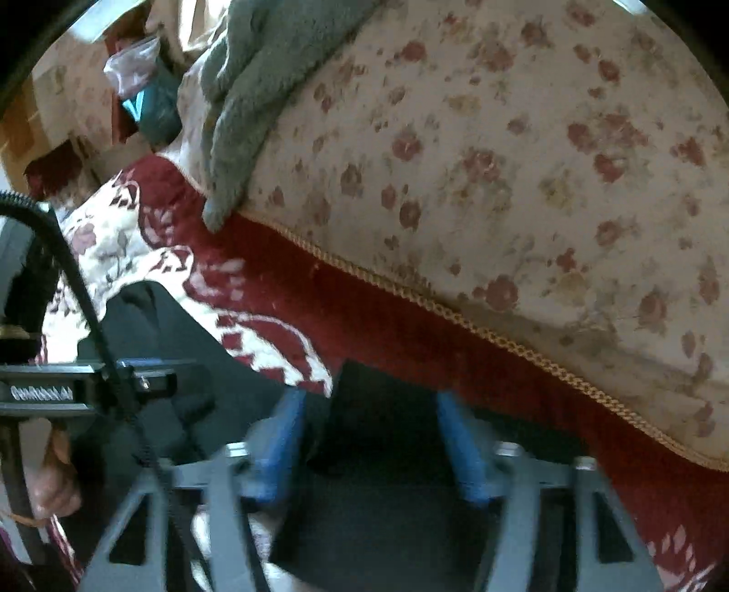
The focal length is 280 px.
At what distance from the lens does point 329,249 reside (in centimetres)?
27.0

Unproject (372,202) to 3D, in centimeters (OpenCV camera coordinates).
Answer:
(0.4, -10.0, 22.1)

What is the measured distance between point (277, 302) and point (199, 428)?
0.137 meters

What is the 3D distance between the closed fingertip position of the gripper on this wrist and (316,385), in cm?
6.3

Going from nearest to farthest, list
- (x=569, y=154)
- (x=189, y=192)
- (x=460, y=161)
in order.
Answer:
(x=569, y=154) < (x=460, y=161) < (x=189, y=192)

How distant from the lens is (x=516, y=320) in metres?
0.177

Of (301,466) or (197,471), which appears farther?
(301,466)

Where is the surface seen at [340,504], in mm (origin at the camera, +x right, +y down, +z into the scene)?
(-11, 74, 95)

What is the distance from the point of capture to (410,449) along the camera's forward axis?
0.104 metres

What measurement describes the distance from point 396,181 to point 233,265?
0.646 ft

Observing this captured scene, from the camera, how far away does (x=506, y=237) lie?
16.6 centimetres

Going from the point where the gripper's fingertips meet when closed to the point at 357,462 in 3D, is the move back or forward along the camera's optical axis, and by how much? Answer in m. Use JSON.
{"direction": "back", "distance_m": 0.027}

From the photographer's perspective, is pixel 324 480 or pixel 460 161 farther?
pixel 460 161

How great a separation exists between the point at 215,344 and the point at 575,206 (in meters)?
0.266

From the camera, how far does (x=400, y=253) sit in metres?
0.222

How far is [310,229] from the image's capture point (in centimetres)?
27.6

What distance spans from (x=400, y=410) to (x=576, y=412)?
14.8 centimetres

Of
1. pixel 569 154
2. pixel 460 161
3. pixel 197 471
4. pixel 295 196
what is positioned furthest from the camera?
pixel 295 196

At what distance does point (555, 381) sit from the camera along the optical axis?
0.552ft

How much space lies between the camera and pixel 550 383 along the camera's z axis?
0.552 feet

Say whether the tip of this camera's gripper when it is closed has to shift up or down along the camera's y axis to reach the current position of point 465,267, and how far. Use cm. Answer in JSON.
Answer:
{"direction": "up", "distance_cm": 7.5}

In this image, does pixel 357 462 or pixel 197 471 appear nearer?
pixel 197 471

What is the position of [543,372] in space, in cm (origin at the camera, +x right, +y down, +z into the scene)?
(13.0, 3.8, 17.4)

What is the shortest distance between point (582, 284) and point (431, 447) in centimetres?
14.1

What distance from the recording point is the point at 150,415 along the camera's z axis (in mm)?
140

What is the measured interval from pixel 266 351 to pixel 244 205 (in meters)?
0.237

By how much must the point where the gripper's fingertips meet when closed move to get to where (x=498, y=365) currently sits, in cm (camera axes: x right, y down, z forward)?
(9.3, -0.5, 5.5)
